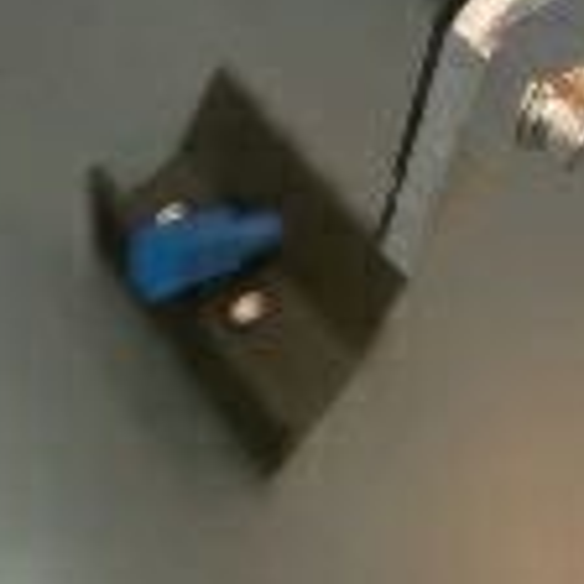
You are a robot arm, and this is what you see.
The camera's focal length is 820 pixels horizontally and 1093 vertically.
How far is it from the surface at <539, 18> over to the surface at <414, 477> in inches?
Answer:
11.5 inches
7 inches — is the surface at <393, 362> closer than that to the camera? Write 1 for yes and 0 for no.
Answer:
0
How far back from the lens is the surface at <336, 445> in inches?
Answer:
14.8 inches
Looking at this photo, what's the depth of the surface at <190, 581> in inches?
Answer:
13.5 inches
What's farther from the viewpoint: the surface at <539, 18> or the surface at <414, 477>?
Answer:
The surface at <414, 477>
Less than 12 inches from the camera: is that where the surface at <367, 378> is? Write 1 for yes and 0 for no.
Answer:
0
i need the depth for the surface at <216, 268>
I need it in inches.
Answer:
13.0 inches
